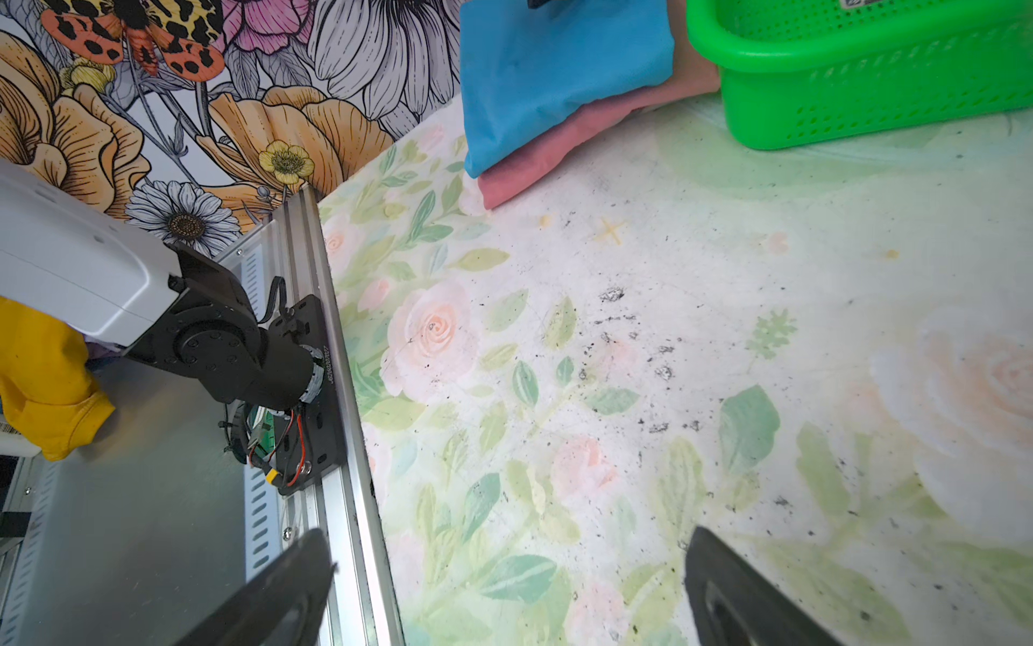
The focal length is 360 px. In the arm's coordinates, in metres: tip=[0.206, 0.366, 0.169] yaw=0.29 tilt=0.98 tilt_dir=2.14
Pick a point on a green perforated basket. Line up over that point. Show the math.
Green perforated basket: at (826, 70)
Spot straight below the gripper: (598, 538)
Offset right in the picture ≈ 0.168 m
Offset up in the picture ≈ 0.227 m
Picture right, in the arm's axes = (cos(yaw), sin(yaw)) = (cos(0.29), sin(0.29)) = (0.958, 0.286)
Picture up, in the arm's axes = (-sin(yaw), cos(yaw)) = (-0.286, 0.958)
Move = offset right × picture right + offset up × picture up = 0.168 × (0.958, 0.286) + 0.227 × (-0.286, 0.958) = (0.096, 0.266) m
Goal = tip + move = (0.206, 0.366) + (0.096, 0.266) = (0.302, 0.632) m
Distance to move = √(0.096² + 0.266²) = 0.283 m
Lined up before moving (within 0.02 m)? 0.283 ≥ 0.02, so no
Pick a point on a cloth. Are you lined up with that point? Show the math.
Cloth: at (543, 61)
Spot straight below the gripper: (598, 538)
Offset right in the picture ≈ 0.008 m, ignoring height (the point only appears left of the landing spot because of the viewpoint)
Offset up in the picture ≈ 0.311 m
Picture right, in the arm's axes = (cos(yaw), sin(yaw)) = (cos(0.29), sin(0.29)) = (0.958, 0.286)
Picture up, in the arm's axes = (-sin(yaw), cos(yaw)) = (-0.286, 0.958)
Move = offset right × picture right + offset up × picture up = 0.008 × (0.958, 0.286) + 0.311 × (-0.286, 0.958) = (-0.081, 0.300) m
Goal = tip + move = (0.206, 0.366) + (-0.081, 0.300) = (0.125, 0.666) m
Distance to move = √((-0.081)² + 0.300²) = 0.311 m
Lined up (within 0.02 m)? 0.311 ≥ 0.02, so no
